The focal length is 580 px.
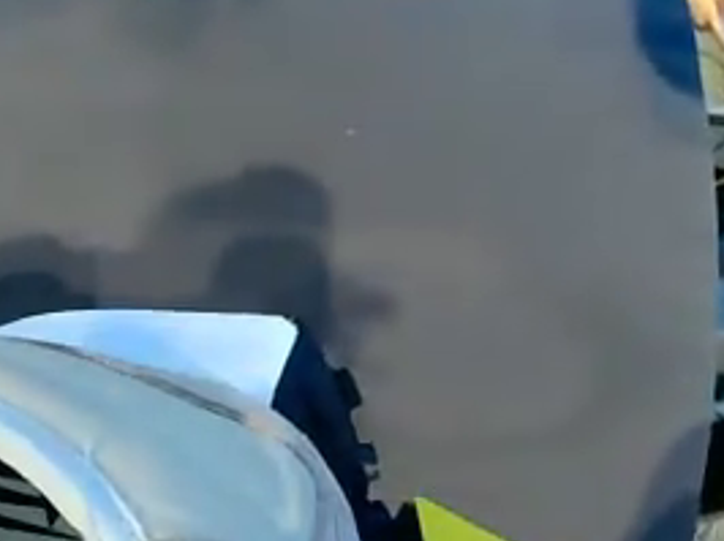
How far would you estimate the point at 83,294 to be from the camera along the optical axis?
33.5 cm

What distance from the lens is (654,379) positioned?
0.398 m

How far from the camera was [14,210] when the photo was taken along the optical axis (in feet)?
1.078

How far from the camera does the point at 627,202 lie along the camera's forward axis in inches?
15.65

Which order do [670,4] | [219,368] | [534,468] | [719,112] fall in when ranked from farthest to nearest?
[719,112]
[670,4]
[534,468]
[219,368]

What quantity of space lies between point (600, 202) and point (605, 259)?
0.137 feet

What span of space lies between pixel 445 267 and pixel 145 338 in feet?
0.899

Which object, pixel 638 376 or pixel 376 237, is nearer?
pixel 376 237

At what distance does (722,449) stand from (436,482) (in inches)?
31.94

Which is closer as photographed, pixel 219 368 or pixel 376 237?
pixel 219 368

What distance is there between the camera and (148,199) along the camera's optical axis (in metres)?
0.344

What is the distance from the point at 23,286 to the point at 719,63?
1.715 meters

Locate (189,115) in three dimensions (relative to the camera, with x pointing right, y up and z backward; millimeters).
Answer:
(-111, 100, -349)

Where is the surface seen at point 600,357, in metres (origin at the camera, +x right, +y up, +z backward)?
(0.173, -0.063, -0.390)

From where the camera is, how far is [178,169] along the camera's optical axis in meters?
0.347

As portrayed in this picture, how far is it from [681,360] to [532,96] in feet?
0.775

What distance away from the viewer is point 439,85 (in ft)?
1.234

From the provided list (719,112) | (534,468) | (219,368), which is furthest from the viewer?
(719,112)

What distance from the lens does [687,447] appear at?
1.322 ft

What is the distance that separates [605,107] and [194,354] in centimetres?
38.3

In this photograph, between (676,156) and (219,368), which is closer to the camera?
(219,368)

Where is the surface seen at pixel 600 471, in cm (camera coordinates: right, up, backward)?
(17.9, -15.1, -38.9)

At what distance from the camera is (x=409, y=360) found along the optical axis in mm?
367
